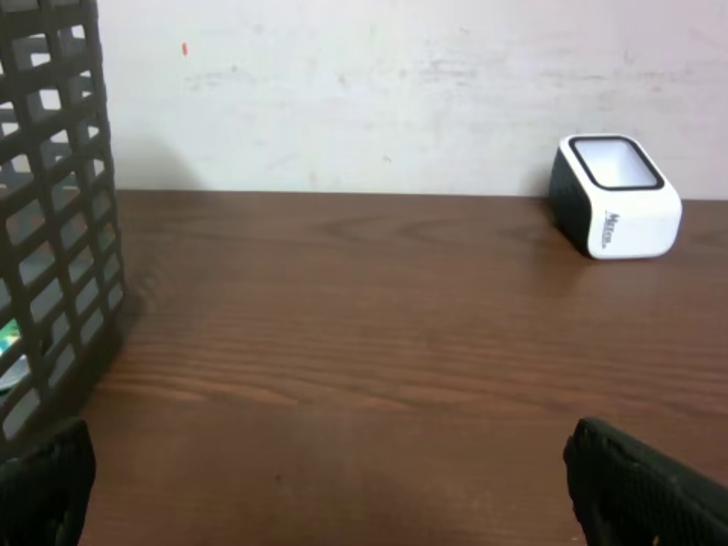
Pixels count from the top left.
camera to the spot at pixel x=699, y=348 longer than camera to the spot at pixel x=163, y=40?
No.

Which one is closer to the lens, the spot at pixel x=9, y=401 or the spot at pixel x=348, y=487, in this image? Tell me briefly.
Going with the spot at pixel x=9, y=401.

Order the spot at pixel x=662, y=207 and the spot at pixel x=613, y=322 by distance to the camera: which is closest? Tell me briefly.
Looks like the spot at pixel x=613, y=322.

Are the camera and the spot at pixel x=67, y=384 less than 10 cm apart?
No.

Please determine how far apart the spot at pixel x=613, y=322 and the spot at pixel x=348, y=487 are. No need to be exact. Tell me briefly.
26 cm

